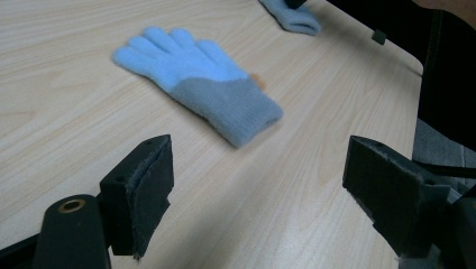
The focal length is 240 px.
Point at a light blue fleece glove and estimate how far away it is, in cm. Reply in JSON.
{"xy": [188, 64], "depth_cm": 19.1}
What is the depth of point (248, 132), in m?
0.16
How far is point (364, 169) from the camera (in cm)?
8.5
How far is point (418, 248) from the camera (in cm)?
6.8
